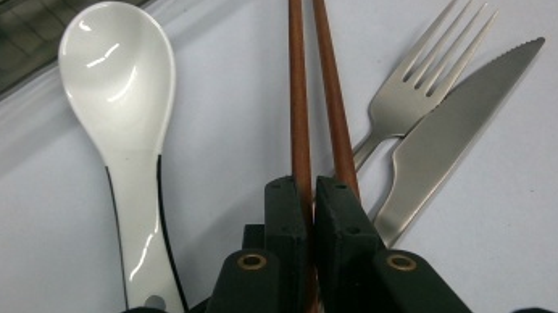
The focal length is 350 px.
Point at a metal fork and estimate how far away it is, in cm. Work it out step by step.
Location: (410, 94)
Edge pixels: (396, 67), (439, 101)
Apparent size = sqrt((439 - 396)^2 + (101 - 67)^2) = 55 px
Real size: about 2.3 cm
Distance = focal length * real size / apparent size = 350 * 2.3 / 55 = 14.6 cm
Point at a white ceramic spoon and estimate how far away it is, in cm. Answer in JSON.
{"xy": [116, 60], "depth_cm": 13.5}
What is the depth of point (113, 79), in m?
0.132
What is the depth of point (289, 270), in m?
0.077
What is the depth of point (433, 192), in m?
0.128
